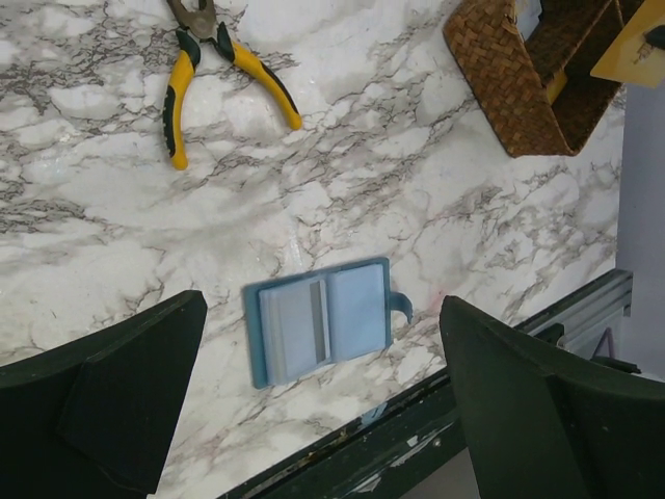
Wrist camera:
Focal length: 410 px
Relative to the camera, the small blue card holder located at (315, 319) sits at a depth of 395 mm.
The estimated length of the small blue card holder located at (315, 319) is 171 mm.
